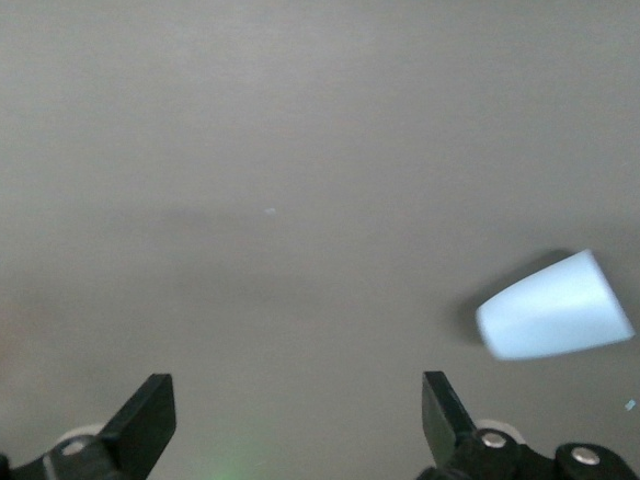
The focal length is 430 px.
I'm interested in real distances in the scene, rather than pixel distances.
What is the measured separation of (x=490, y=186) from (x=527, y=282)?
97 millimetres

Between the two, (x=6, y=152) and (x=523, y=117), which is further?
(x=6, y=152)

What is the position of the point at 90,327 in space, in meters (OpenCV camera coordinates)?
(-0.319, 0.121, 0.592)

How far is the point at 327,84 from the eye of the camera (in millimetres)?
412

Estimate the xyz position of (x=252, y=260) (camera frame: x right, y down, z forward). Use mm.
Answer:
(-77, 23, 488)

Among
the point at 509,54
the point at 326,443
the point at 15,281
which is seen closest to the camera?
the point at 509,54

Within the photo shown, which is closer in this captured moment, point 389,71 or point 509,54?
point 509,54

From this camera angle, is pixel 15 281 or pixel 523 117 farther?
pixel 15 281

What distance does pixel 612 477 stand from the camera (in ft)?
0.293

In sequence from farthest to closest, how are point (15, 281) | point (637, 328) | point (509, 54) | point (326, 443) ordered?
point (15, 281), point (326, 443), point (637, 328), point (509, 54)

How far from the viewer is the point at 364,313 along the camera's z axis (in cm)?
46.5

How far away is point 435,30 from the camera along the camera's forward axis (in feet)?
1.222

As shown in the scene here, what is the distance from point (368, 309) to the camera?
0.463m

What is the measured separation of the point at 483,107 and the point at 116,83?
1.293 feet

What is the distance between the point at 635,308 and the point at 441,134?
0.241 metres

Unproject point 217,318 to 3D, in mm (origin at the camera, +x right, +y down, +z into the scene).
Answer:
(-126, 96, 524)

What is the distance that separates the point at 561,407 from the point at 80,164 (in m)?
0.610

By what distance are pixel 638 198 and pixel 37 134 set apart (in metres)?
0.656

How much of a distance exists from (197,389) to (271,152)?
0.332m

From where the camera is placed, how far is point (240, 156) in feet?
1.502

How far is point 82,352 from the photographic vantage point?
610mm

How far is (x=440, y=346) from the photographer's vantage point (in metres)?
0.450

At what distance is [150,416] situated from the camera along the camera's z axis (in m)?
0.131
